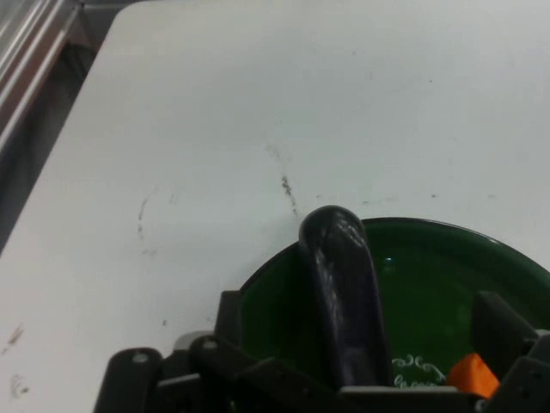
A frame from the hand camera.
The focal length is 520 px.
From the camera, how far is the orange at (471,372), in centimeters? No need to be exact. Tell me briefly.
Somewhere near 27 centimetres.
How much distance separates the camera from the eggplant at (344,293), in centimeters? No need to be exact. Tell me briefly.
Close to 28 centimetres.
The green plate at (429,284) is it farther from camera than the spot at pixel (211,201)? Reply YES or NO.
NO
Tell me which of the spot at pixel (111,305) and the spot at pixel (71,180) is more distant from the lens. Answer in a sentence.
The spot at pixel (71,180) is further away.
